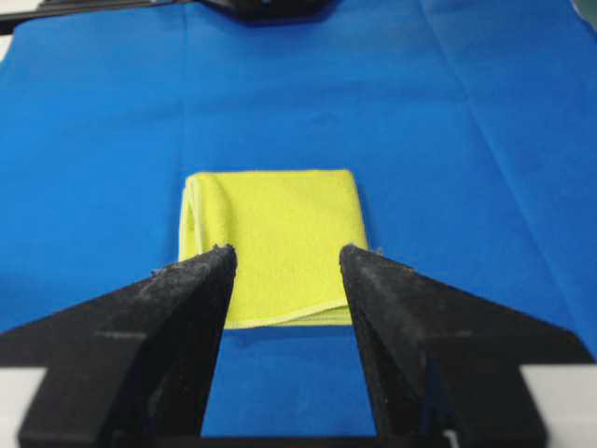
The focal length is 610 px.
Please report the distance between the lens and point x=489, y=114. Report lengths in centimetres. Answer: 59.2 cm
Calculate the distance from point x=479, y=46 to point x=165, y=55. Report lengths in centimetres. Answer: 36.1 cm
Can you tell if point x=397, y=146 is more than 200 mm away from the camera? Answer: yes
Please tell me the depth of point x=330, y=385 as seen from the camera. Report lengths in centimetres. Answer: 39.2 cm
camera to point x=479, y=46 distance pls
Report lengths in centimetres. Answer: 68.4 cm
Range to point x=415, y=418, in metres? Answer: 0.114 m
